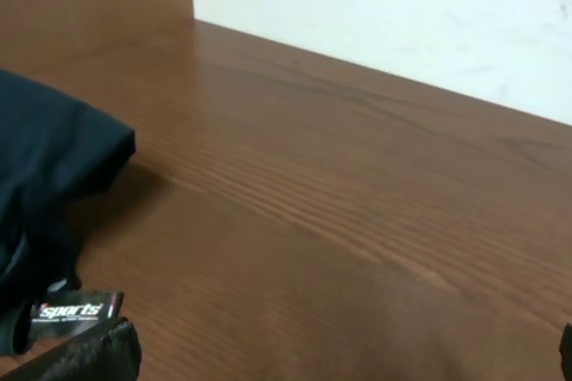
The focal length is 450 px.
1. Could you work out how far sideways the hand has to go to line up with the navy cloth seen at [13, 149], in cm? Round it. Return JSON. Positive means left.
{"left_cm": 20}
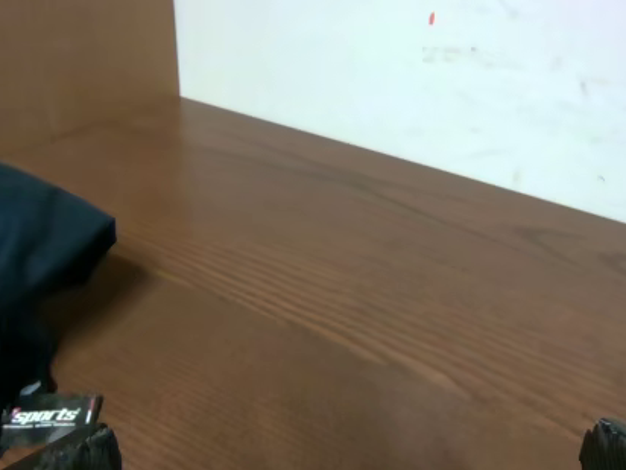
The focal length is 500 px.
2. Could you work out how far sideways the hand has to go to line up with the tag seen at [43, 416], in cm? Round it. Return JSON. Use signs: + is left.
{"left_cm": 17}
